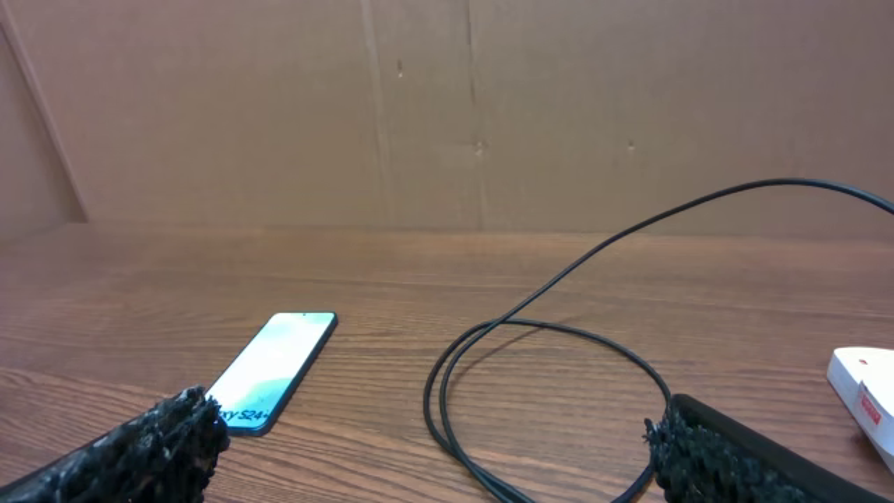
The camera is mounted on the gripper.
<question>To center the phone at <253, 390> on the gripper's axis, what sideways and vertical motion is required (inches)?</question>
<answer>Move the gripper 6.3in left and 7.7in down.</answer>
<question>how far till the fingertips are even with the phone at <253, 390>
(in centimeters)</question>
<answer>The phone at <253, 390>: 22.3cm.</answer>
